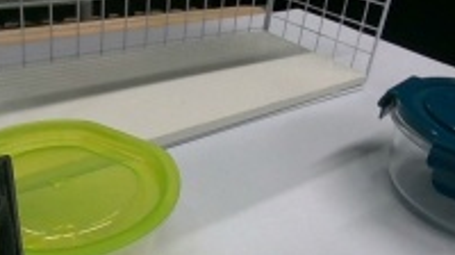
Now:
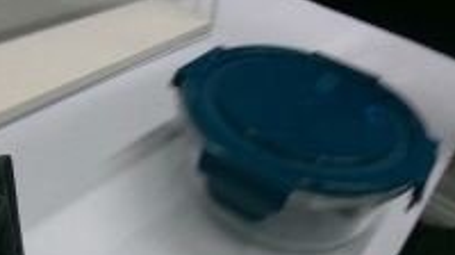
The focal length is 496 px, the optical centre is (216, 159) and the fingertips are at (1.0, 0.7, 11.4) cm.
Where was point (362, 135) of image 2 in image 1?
out of view
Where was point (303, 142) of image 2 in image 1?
out of view
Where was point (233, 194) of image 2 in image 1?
out of view
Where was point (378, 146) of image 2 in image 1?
out of view
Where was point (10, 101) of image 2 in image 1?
[205, 117]
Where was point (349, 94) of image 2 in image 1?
out of view
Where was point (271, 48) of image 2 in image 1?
out of view
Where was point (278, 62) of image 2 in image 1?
out of view
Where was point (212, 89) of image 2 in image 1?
[421, 105]
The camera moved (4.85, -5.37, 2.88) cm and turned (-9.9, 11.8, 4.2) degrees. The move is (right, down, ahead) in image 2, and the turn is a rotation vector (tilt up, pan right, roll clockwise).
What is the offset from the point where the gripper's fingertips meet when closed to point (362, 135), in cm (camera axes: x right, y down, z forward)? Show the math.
Same point in image 1: out of view, so can't triangulate
Depth by eye ≈ 27.3 cm
Right of the camera = (x − centre x) × depth / focal length = (362 − 216) × 27.3 / 496 = 8.0 cm
Down from the camera = (y − centre y) × depth / focal length = (135 − 159) × 27.3 / 496 = -1.3 cm
From the fingertips = (right, down, depth) − fingertips = (8.0, -1.3, 27.3) − (1.0, 0.7, 11.4) = (7.0, -2.0, 15.9) cm
Between the fingers? no
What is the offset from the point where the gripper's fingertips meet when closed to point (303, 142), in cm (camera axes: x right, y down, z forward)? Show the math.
Same point in image 1: out of view, so can't triangulate
Depth by eye ≈ 25.7 cm
Right of the camera = (x − centre x) × depth / focal length = (303 − 216) × 25.7 / 496 = 4.5 cm
Down from the camera = (y − centre y) × depth / focal length = (142 − 159) × 25.7 / 496 = -0.9 cm
From the fingertips = (right, down, depth) − fingertips = (4.5, -0.9, 25.7) − (1.0, 0.7, 11.4) = (3.5, -1.6, 14.3) cm
Between the fingers? no
